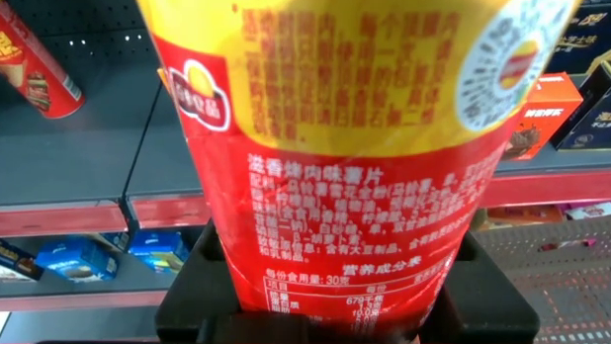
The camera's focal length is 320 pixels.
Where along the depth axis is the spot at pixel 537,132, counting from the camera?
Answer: 379 mm
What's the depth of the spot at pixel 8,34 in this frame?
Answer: 382 mm
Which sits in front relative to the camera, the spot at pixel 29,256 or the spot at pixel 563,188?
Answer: the spot at pixel 563,188
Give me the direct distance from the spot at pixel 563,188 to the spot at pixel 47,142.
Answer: 730 mm
